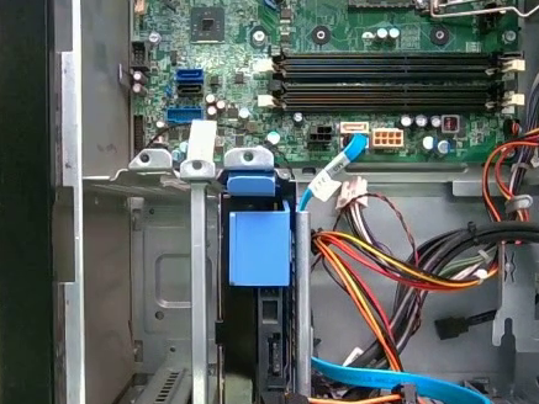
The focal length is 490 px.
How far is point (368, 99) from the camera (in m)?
0.301
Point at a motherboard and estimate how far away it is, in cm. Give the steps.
Pixel: (295, 36)
Edges: (132, 45), (518, 45)
Apparent size = 518 - 132 = 386 px
True size ≈ 24.2 cm
Depth = focal length · true size / apparent size = 490 · 24.2 / 386 = 30.7 cm
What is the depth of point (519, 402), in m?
0.301
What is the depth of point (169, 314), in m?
0.326
